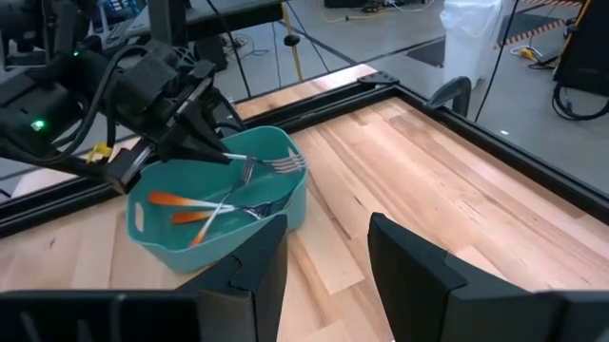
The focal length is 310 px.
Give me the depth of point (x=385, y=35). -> Roughly 319.2 cm from the viewpoint.
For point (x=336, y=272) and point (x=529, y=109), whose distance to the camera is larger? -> That's point (x=529, y=109).
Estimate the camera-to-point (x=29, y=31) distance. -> The depth is 28.3 cm.
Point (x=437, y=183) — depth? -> About 40.6 cm from the camera.
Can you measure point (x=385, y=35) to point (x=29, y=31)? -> About 337.6 cm.
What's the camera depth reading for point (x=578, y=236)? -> Roughly 31.9 cm from the viewpoint.
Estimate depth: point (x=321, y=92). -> Depth: 64.5 cm.
